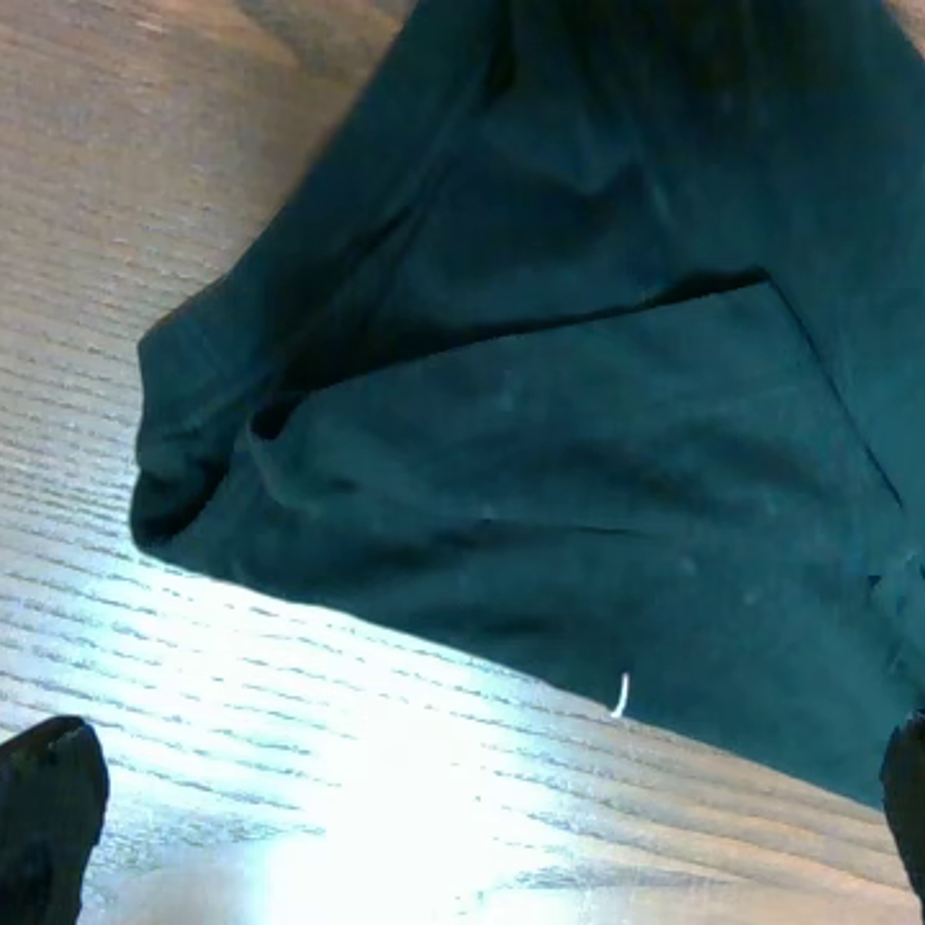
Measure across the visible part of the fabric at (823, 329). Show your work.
Real span: about 18.2 cm
Edge pixels: (686, 731), (918, 55)
Span in the image = sqrt((918 - 686)^2 + (731 - 55)^2) = 715 px
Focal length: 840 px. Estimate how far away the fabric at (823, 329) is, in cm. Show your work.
Depth = focal length * real span / span in the image = 840 * 18.2 / 715 = 21.4 cm
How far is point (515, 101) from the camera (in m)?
0.189
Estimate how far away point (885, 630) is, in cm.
23.3
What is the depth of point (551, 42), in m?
0.187
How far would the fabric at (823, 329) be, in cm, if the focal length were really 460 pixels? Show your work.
Depth = focal length * real span / span in the image = 460 * 18.2 / 715 = 11.7 cm
